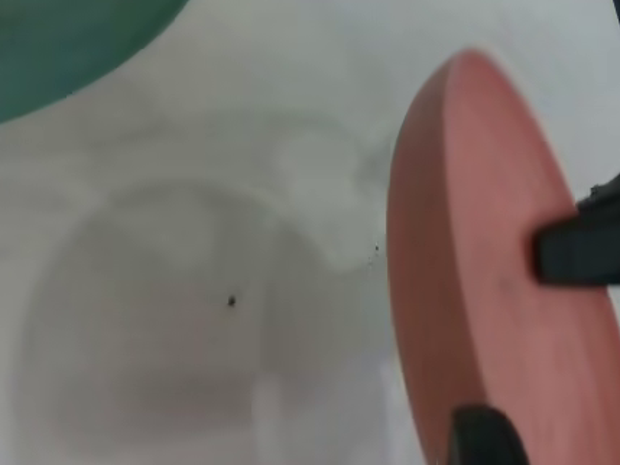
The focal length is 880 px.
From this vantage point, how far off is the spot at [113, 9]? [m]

Roughly 0.270m from the viewpoint.

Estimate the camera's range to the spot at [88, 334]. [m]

The spot at [88, 334] sits about 0.342m away.

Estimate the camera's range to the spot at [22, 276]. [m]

The spot at [22, 276] sits about 0.331m away.

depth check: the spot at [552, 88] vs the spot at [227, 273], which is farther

Probably the spot at [552, 88].

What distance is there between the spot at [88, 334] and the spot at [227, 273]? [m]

roughly 0.078m

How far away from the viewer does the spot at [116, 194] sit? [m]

The spot at [116, 194] sits about 0.372m away.

